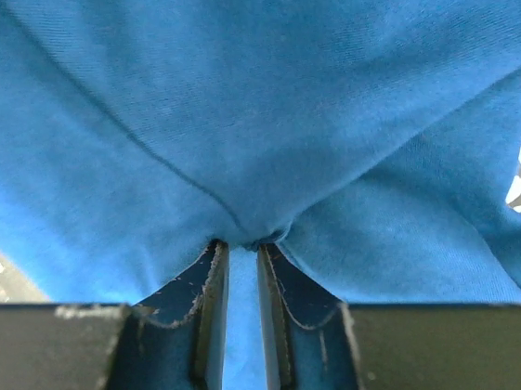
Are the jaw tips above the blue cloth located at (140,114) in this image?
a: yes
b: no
b
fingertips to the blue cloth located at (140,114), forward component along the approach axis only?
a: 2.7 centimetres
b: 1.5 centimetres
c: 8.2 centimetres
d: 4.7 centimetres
b
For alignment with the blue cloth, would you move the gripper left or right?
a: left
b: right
a
